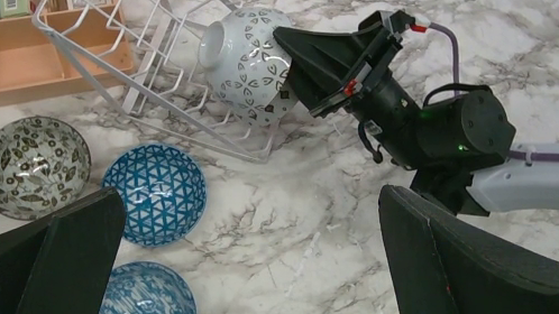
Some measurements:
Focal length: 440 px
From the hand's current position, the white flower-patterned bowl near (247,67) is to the left.
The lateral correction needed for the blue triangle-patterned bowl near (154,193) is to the left.
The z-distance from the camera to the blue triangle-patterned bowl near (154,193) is 0.53 meters.
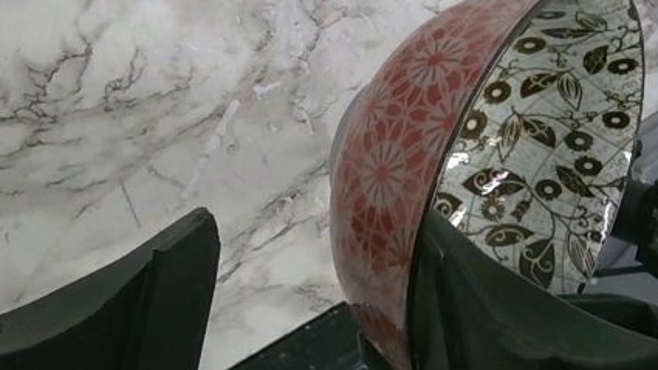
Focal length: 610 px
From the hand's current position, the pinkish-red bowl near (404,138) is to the right.
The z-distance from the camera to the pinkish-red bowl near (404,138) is 0.13 meters.
